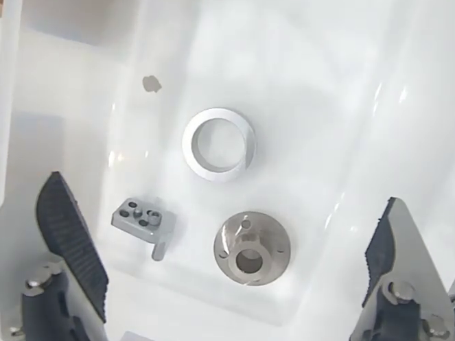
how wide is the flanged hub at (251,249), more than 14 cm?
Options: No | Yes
No
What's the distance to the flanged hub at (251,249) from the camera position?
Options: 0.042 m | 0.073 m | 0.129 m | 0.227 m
0.227 m
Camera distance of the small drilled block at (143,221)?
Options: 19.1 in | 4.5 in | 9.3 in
9.3 in
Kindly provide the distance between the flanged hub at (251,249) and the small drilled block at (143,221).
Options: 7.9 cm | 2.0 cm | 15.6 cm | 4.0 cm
7.9 cm
